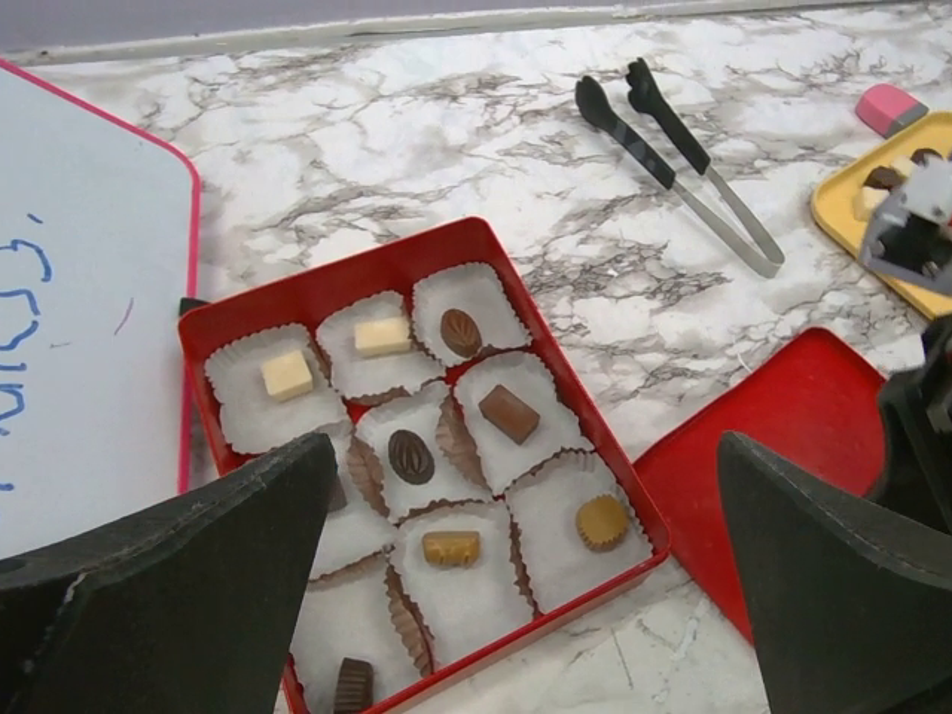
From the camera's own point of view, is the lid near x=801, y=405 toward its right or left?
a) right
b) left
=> a
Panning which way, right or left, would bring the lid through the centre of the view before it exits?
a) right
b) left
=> a
